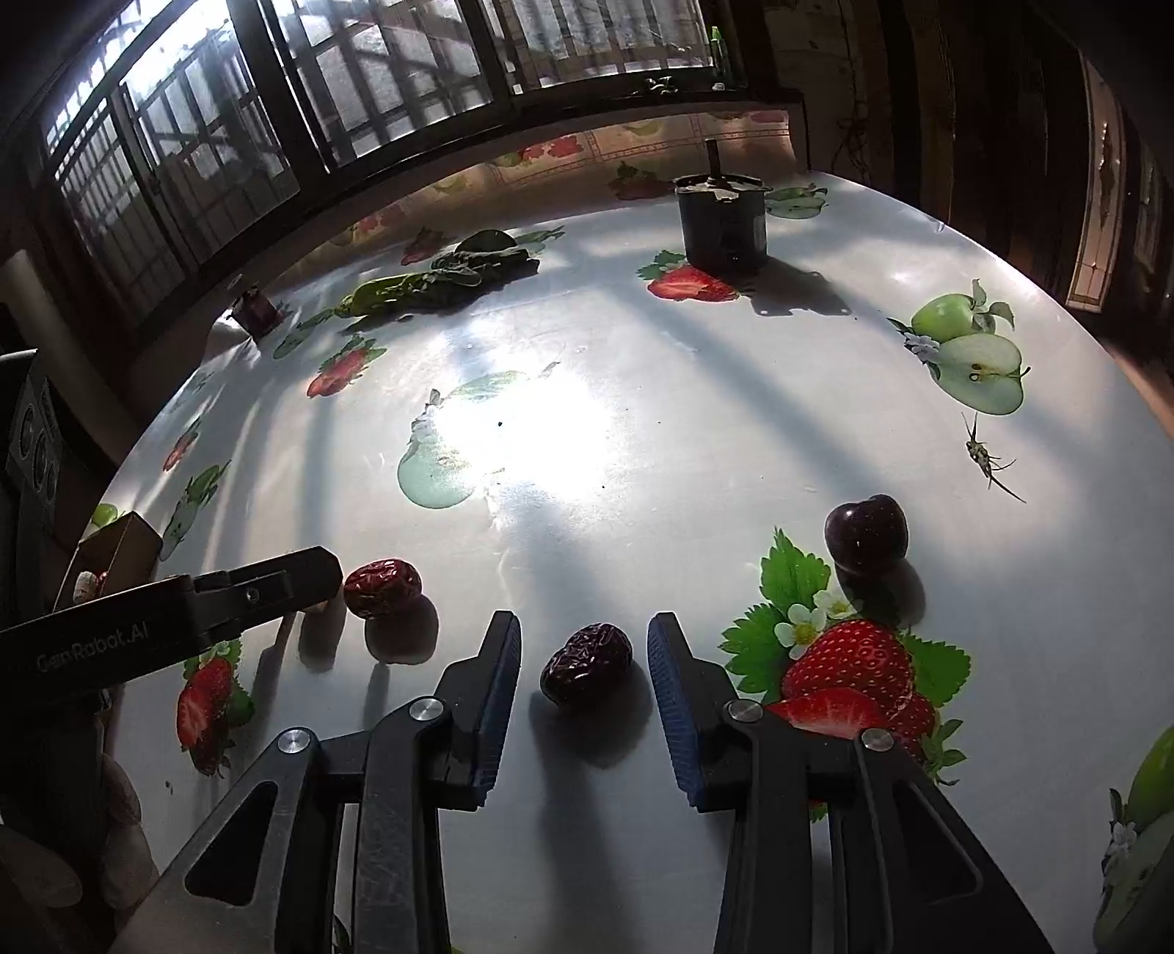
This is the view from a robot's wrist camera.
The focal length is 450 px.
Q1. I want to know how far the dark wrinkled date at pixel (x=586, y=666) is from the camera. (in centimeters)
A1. I'd say 12 centimeters.

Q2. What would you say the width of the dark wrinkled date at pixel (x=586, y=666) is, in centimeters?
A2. I'd estimate 2 centimeters.

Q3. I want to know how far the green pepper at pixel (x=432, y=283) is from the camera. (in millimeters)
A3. I'd estimate 312 millimeters.

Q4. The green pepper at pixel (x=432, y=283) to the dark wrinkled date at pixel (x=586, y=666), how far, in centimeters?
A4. Best guess: 32 centimeters.

